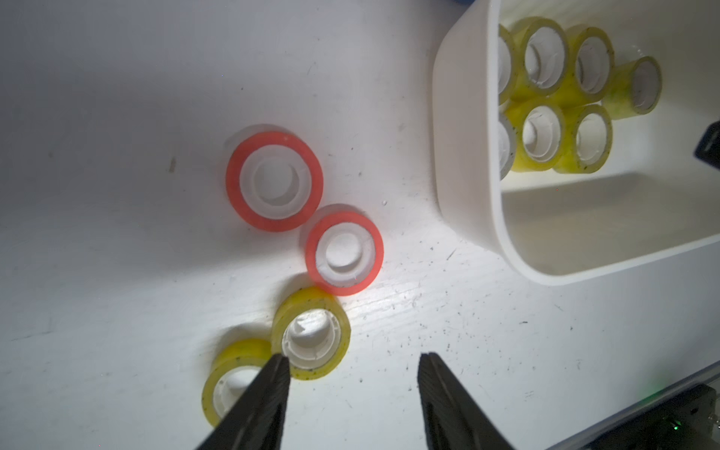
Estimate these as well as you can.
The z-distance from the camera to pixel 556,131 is 18.3 cm.
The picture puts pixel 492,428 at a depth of 6.2 cm.
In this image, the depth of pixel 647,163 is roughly 23.0 cm.
